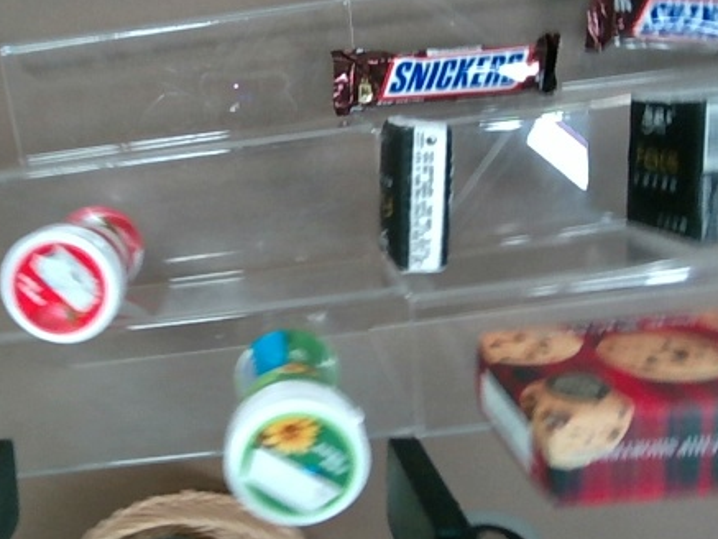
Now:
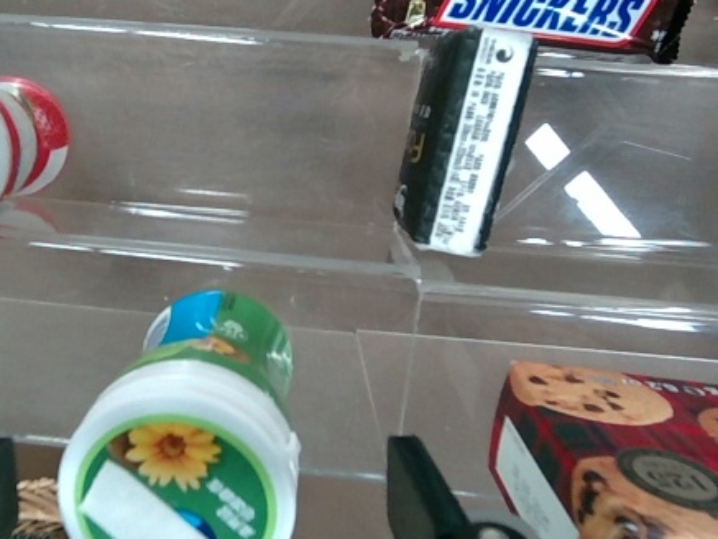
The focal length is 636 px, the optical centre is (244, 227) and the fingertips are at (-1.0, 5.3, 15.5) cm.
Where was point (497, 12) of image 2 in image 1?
[422, 83]
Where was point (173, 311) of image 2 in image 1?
[255, 351]
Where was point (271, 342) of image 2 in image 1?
[321, 356]
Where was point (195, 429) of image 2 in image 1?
[300, 419]
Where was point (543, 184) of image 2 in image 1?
[481, 197]
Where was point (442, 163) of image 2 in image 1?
[407, 216]
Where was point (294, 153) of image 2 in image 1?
[302, 218]
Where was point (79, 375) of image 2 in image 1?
[195, 406]
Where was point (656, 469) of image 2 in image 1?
[566, 384]
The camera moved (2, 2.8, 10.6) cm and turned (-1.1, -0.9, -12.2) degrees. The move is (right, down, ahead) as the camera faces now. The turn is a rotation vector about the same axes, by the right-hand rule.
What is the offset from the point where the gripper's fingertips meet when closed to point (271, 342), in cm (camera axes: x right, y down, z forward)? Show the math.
Same point in image 1: (321, 356)
Lens distortion: small
With the camera's turn undone = (321, 356) rotated by (1.1, 0.9, 12.2) degrees = (303, 358)
Disparity in x = 303 - 271 = 32 px
Pixels from centre = 303 - 244 = 59 px
Depth = (focal length · move right - pixels from centre · move ahead) / disparity = (636 · 2 - 59 · 10.6) / 32 = (1272 - 625.4) / 32 = 646.6 / 32 = 20.2 cm
Right of the camera = (x - centre x) · depth / focal length = (271 - 244) · 20.2 / 636 = 0.9 cm
Down from the camera = (y - centre y) · depth / focal length = (342 - 227) · 20.2 / 636 = 3.7 cm
Offset = (right, down, depth) - fingertips = (0.9, 3.7, 20.2) - (-1.0, 5.3, 15.5) = (1.9, -1.6, 4.7) cm
Between the fingers? no
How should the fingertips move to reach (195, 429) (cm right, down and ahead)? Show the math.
Same point in image 1: (300, 419)
Lens distortion: small
With the camera's turn undone = (300, 419) rotated by (1.1, 0.9, 12.2) degrees = (269, 415)
Disparity in x = 269 - 195 = 74 px
Pixels from centre = 269 - 244 = 25 px
Depth = (focal length · move right - pixels from centre · move ahead) / disparity = (636 · 2 - 25 · 10.6) / 74 = (1272 - 265) / 74 = 1007 / 74 = 13.6 cm
Right of the camera = (x - centre x) · depth / focal length = (195 - 244) · 13.6 / 636 = -1.0 cm
Down from the camera = (y - centre y) · depth / focal length = (429 - 227) · 13.6 / 636 = 4.3 cm
Offset = (right, down, depth) - fingertips = (-1.0, 4.3, 13.6) - (-1.0, 5.3, 15.5) = (0.0, -1.0, -1.9) cm
Between the fingers? maybe
